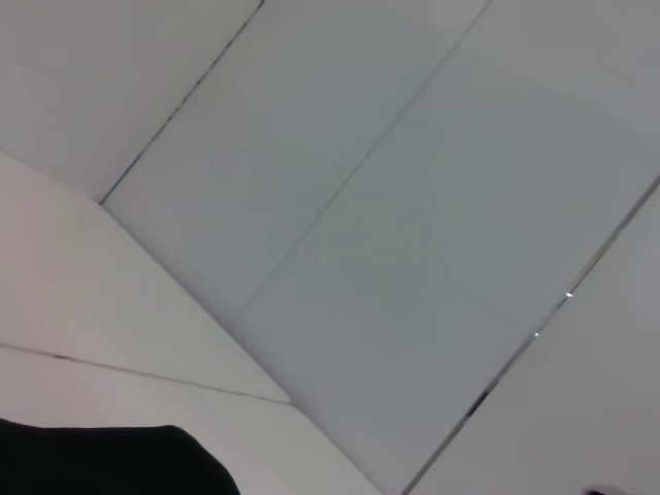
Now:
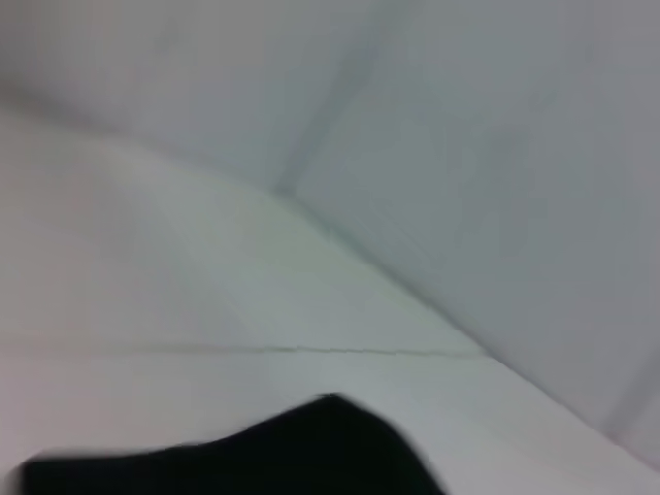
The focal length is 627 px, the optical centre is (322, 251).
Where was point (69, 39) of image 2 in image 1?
out of view
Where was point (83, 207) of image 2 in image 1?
out of view
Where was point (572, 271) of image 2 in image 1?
[382, 328]
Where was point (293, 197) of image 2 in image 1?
[118, 211]
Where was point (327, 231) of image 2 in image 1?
[148, 252]
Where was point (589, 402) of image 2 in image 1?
[378, 461]
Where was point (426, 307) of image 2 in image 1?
[237, 346]
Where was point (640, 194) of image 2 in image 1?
[452, 264]
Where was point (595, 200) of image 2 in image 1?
[412, 264]
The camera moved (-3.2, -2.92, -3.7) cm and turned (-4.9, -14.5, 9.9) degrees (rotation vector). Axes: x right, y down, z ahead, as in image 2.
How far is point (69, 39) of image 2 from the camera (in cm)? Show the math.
Match in image 1: out of view, so can't triangulate
Depth by eye: about 88.3 cm
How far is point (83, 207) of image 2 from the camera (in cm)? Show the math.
Match in image 1: out of view, so can't triangulate
Depth by eye: about 66.1 cm
